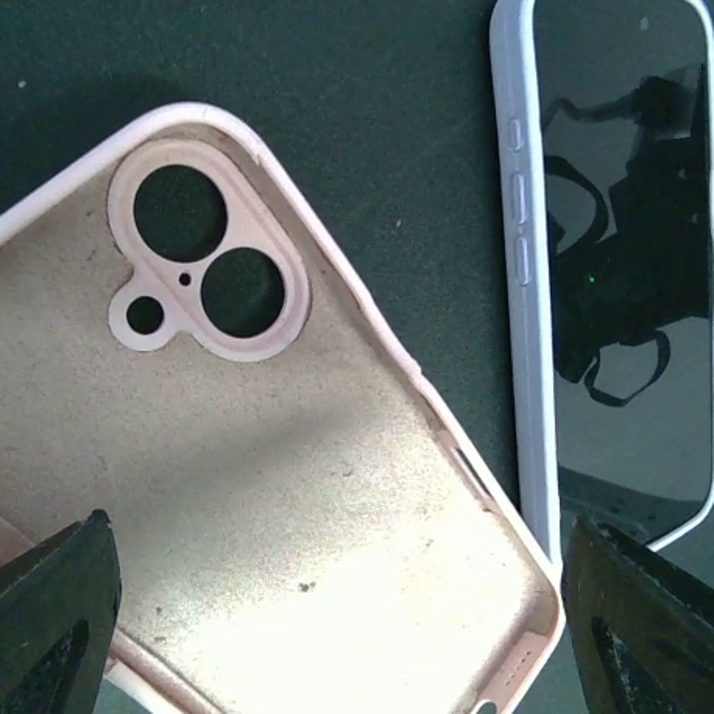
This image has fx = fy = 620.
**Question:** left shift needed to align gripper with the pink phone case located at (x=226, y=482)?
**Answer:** yes

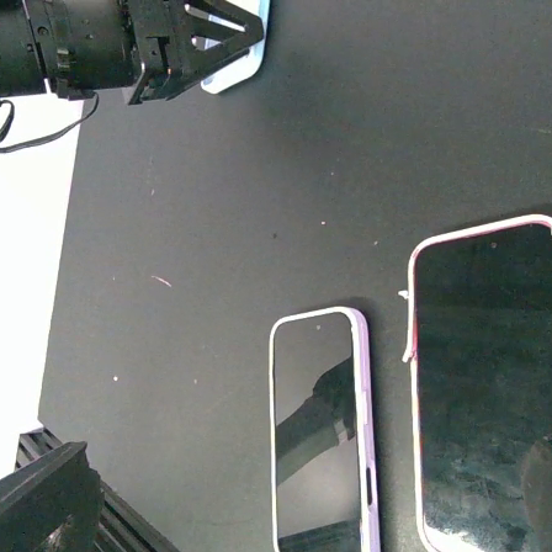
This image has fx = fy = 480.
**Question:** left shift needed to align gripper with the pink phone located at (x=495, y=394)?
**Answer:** no

